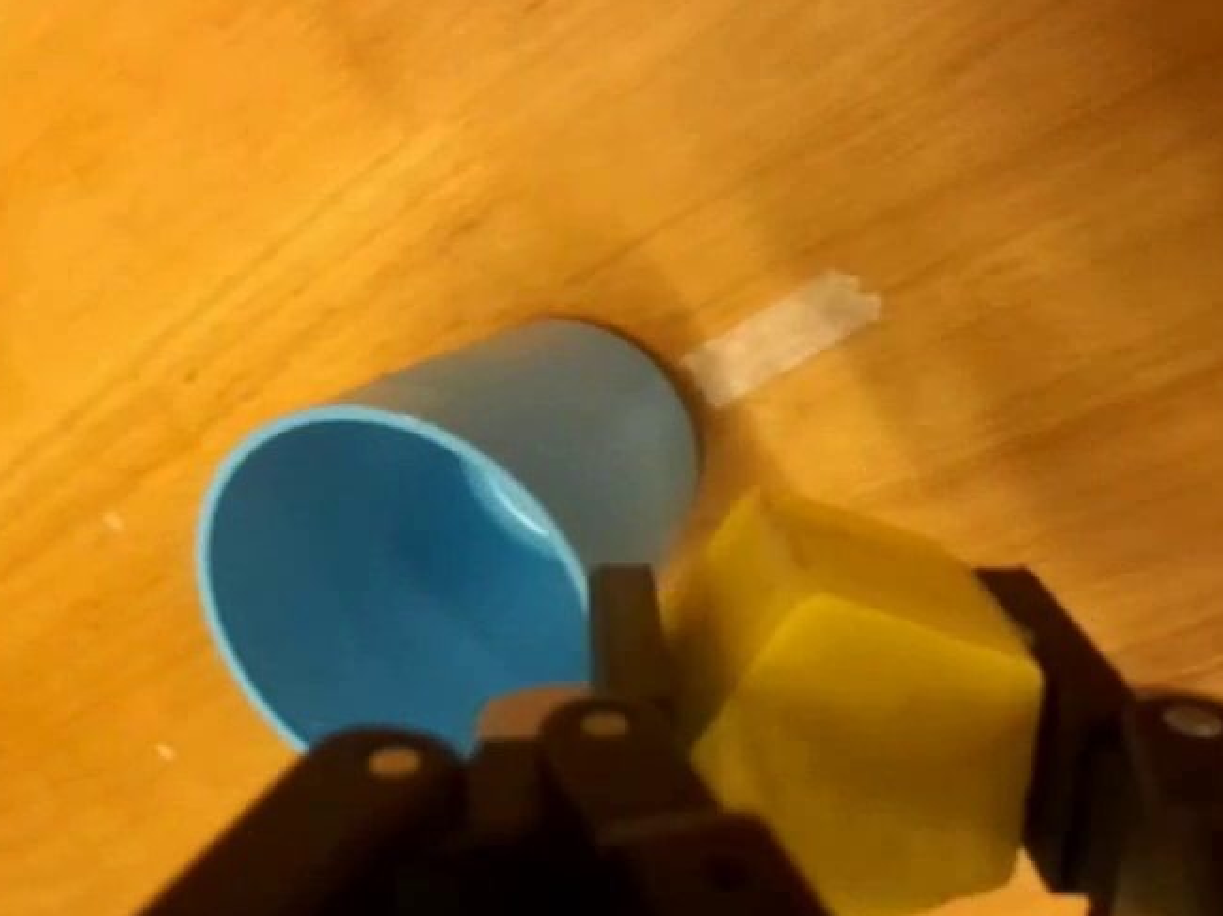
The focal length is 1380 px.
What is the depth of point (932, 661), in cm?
13.9
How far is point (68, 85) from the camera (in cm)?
31.5
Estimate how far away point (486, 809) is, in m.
0.120
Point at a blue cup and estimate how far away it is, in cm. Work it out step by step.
Location: (416, 510)
Endpoints: (219, 644), (697, 452)
Span in pixels = √((697 − 219)² + (644 − 452)²) = 515 px
Real span ≈ 10.0 cm
Distance from the camera = focal length × real span ÷ span in pixels = 1380 × 10.0 ÷ 515 = 26.8 cm
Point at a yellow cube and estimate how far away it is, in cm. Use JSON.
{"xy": [858, 674], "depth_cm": 14.1}
